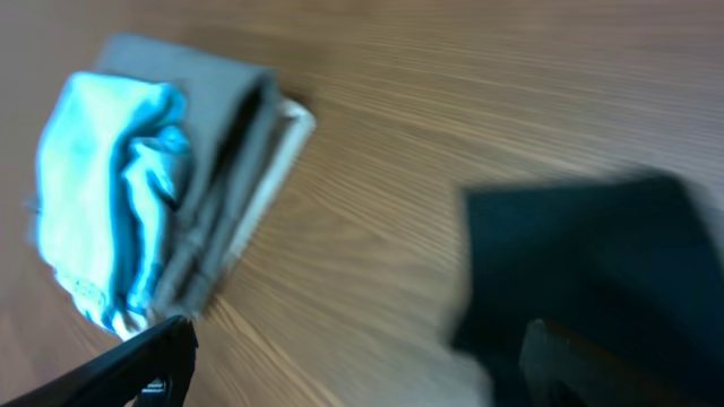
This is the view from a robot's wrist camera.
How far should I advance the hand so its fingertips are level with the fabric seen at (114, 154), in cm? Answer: 20.5 cm from the fingertips.
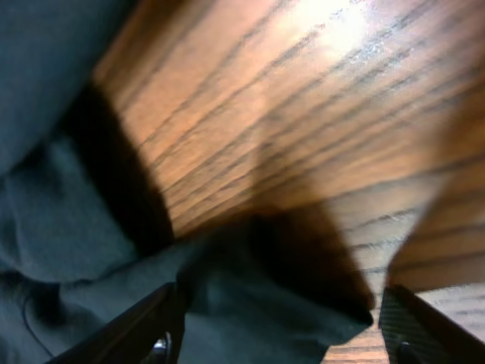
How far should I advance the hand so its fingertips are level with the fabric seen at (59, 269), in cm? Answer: 2.7 cm from the fingertips.
